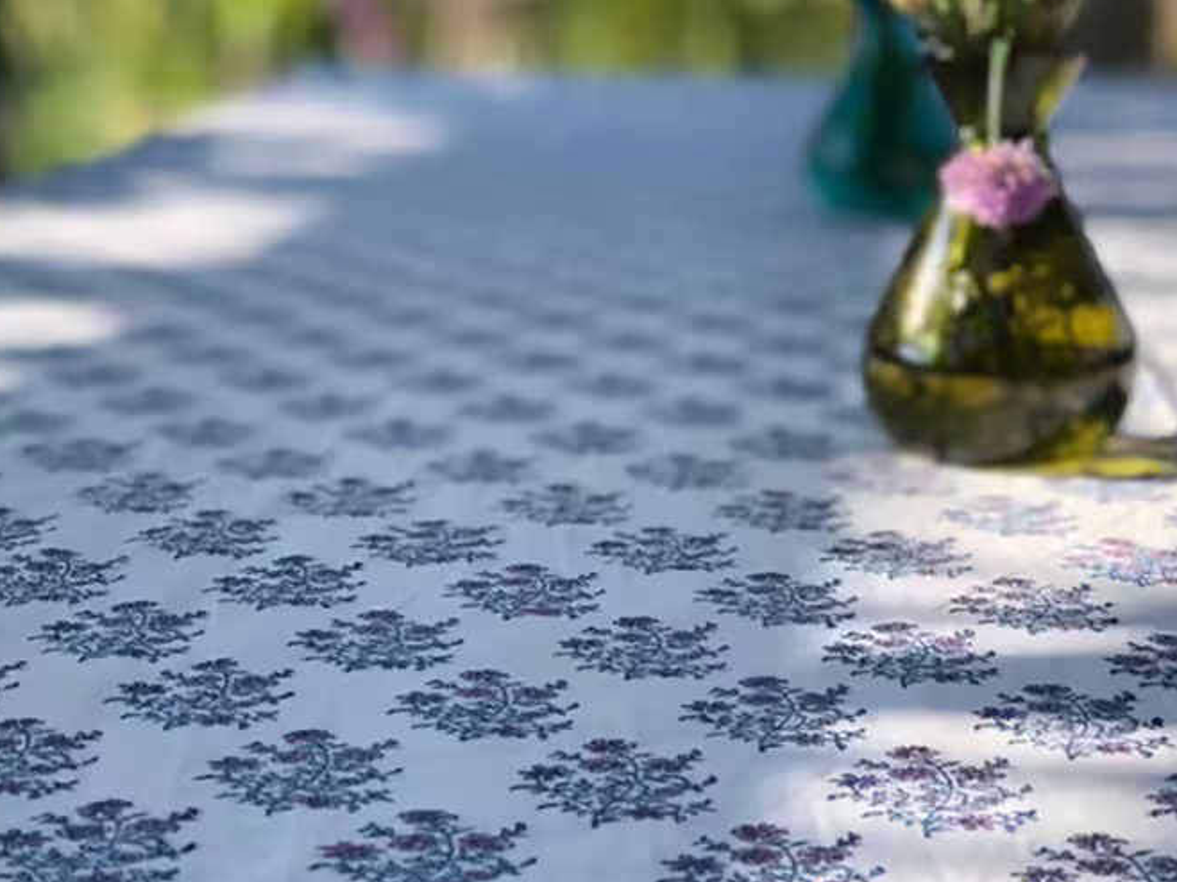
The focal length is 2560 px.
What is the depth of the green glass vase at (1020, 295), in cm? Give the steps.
Edges: (1012, 57), (1012, 465)
True span: about 23.8 cm
Span in pixels = 465 - 57 = 408 px
Distance = focal length * true span / span in pixels = 2560 * 23.8 / 408 = 149.3 cm
